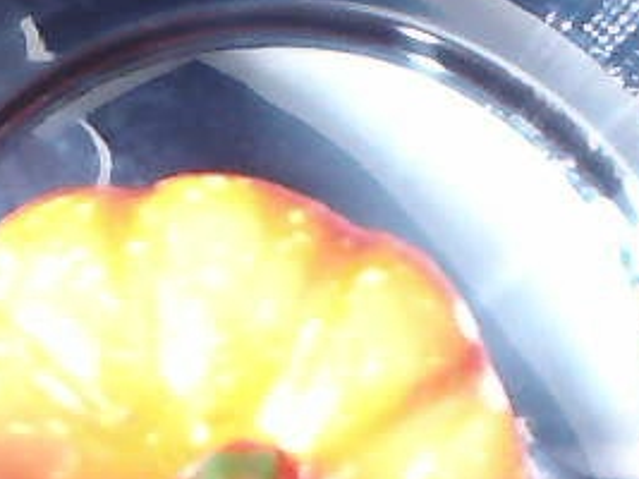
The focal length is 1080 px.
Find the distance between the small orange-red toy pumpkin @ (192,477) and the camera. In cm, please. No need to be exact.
10 cm
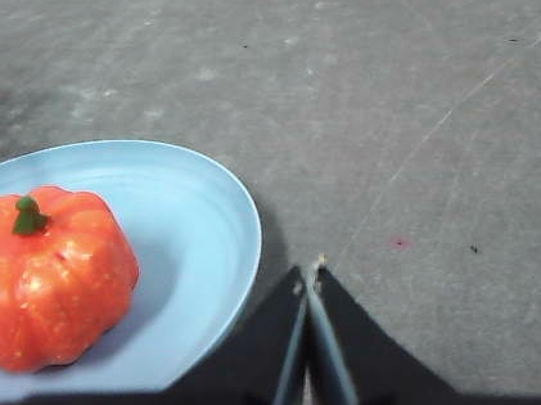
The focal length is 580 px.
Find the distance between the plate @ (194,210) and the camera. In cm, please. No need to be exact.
33 cm
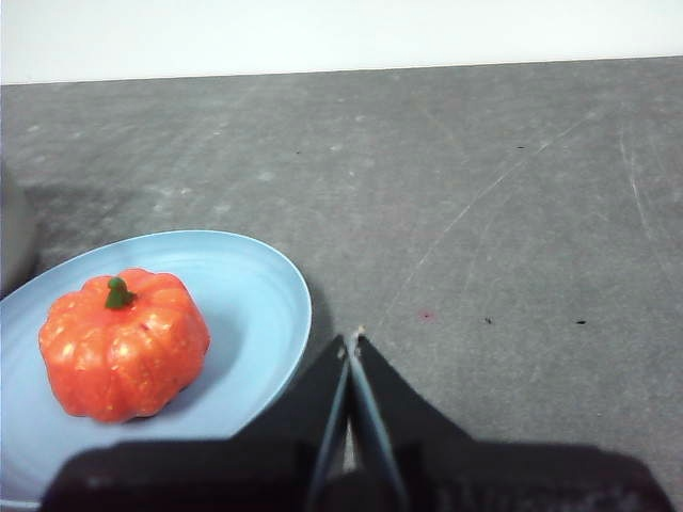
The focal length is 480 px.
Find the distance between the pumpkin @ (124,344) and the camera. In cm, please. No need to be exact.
22 cm
